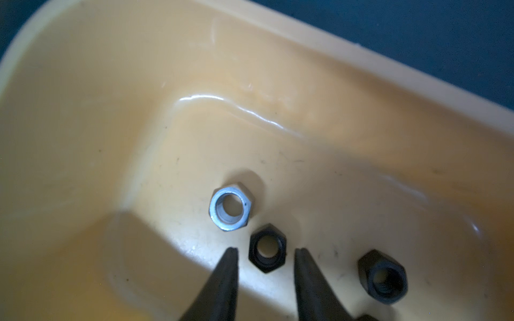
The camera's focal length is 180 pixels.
[request] Side of the black nut at (382, 275) with respect to the end effector: left or right?
[reply] right
[request] In the tool frame, what's the up-or-down component of the offset to the black nut at (382, 275) from the tool axis in cm?
[reply] down: 1.4 centimeters
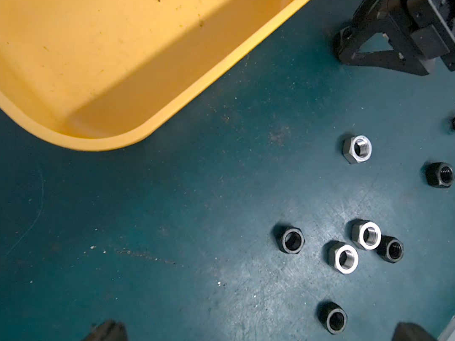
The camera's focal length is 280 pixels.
[request] Side of the black nut at (440, 173) with respect to the end effector: left or right?
[reply] right
